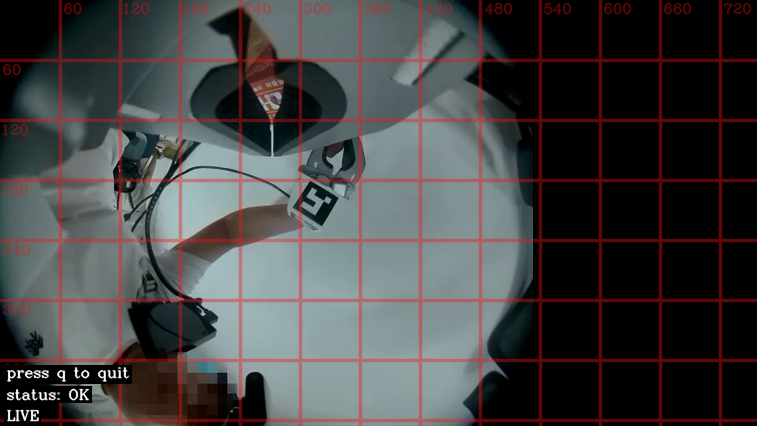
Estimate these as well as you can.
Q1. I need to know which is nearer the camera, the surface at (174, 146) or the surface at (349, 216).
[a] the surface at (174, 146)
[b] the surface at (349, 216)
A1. b

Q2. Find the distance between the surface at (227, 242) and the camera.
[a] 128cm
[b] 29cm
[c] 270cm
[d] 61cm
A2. b

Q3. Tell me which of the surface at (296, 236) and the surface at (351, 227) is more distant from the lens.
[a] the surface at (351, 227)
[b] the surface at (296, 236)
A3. b

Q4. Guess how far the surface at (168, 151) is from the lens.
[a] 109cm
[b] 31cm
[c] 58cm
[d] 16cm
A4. a

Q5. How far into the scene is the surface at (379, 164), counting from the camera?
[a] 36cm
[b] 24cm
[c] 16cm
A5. b

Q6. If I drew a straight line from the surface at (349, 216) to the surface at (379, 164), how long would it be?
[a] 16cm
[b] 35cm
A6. a

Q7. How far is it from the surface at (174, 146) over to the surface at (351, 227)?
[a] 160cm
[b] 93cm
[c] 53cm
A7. a

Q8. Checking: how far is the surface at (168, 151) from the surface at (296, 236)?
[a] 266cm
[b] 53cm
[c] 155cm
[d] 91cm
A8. c

